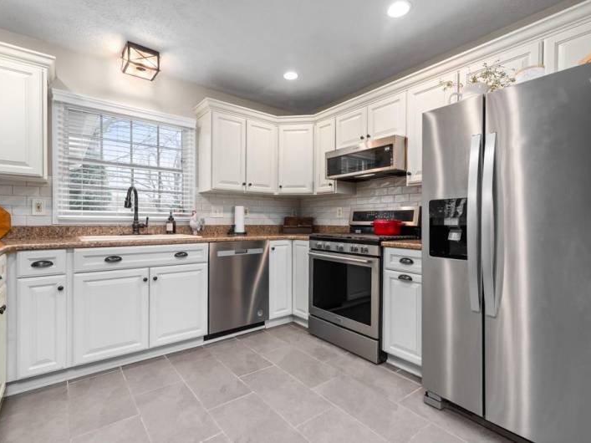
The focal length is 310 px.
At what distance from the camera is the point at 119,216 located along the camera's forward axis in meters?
2.81

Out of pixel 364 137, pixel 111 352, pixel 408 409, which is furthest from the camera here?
pixel 364 137

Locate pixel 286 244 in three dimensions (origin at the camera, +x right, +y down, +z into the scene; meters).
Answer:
(-0.09, 0.23, 3.13)

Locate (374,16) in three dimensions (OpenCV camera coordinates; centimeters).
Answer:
(56, -146, 223)

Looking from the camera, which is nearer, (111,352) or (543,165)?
(543,165)

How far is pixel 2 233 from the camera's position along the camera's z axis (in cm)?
223

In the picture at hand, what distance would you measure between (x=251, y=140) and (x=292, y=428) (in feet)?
8.61

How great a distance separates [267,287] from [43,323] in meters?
1.71

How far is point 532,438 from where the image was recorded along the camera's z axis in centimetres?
142

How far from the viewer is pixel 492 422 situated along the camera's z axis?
5.10ft

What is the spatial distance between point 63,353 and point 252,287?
1.46 meters

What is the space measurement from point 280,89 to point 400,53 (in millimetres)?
1301

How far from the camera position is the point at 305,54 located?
9.01ft

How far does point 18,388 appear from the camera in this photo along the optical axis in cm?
188

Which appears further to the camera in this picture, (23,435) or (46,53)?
(46,53)

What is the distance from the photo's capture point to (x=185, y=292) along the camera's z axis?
251 centimetres

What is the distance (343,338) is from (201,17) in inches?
106

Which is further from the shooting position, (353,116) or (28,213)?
(353,116)

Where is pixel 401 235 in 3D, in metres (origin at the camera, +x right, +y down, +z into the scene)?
(0.95, 0.12, 2.81)

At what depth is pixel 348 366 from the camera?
230 cm

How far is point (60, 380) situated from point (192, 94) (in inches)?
108

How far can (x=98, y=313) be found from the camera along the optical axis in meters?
2.12

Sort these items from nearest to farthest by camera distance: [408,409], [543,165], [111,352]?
[543,165], [408,409], [111,352]
